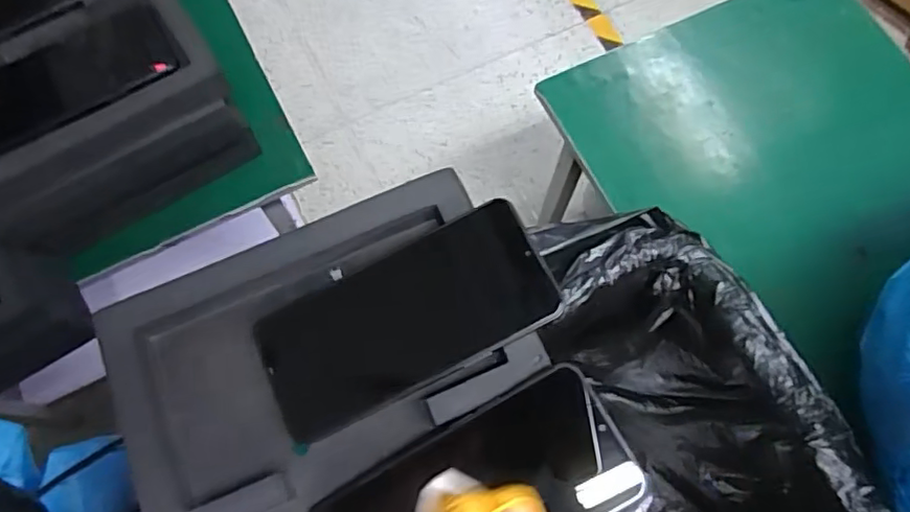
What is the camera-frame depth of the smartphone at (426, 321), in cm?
34.0
